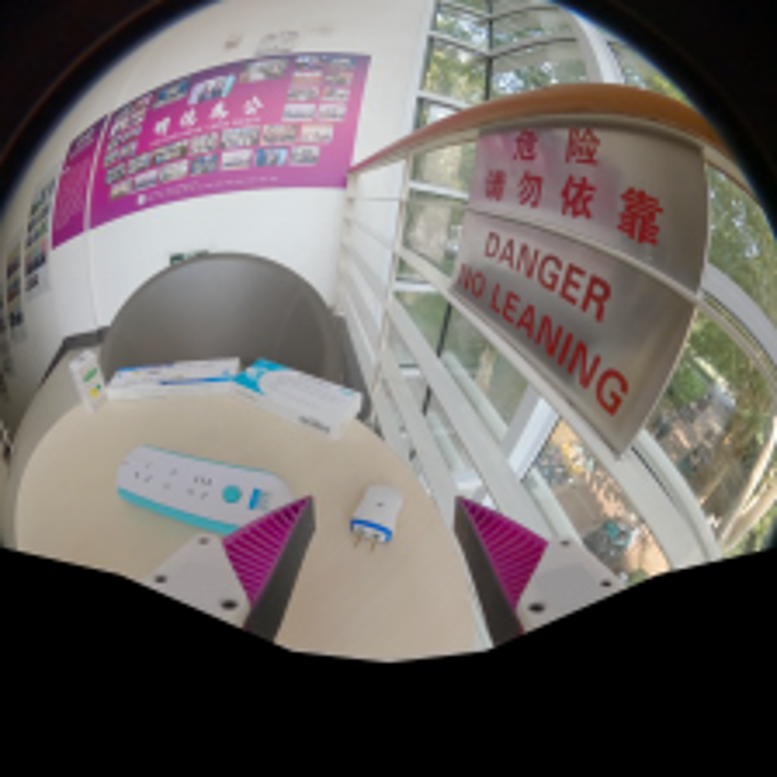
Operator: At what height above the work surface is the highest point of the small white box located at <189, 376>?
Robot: 18 millimetres
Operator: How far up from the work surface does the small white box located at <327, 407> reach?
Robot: 25 millimetres
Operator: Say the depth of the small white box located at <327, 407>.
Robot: 330 millimetres
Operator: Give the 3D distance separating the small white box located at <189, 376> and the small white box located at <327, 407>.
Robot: 205 millimetres
